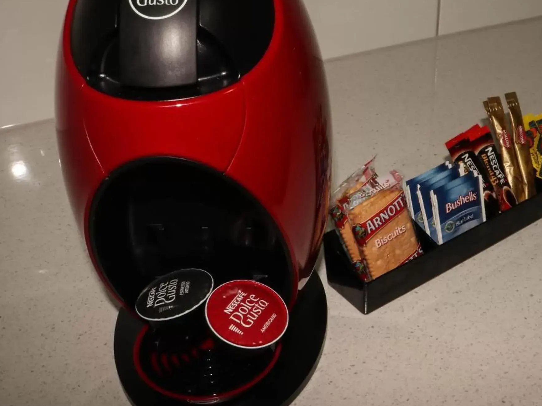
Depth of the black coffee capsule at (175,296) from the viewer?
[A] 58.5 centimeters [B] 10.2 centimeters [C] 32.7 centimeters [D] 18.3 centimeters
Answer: [A]
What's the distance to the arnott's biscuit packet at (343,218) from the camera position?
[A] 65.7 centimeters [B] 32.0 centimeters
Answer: [A]
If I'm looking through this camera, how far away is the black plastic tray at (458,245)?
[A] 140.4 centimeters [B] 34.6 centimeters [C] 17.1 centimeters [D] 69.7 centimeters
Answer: [D]
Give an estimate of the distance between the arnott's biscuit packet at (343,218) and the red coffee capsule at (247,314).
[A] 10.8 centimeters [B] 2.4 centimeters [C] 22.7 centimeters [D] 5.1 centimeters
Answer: [A]
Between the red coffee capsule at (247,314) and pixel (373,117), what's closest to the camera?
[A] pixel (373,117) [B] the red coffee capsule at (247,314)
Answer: [B]
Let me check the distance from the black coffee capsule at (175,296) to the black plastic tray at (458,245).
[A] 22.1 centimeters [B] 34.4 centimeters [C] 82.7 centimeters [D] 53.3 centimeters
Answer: [A]
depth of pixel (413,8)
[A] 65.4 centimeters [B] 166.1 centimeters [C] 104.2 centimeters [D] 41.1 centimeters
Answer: [C]
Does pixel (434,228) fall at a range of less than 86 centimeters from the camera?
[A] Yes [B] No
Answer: [A]
